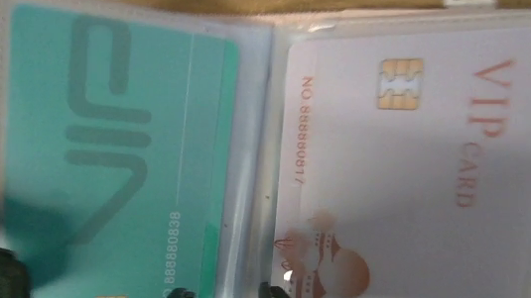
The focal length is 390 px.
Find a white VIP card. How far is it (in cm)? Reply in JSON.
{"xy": [408, 195], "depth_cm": 8.6}
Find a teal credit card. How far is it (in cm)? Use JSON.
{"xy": [117, 115], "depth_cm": 9.5}
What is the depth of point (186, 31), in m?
0.10
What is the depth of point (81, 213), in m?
0.10
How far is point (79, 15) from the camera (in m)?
0.09
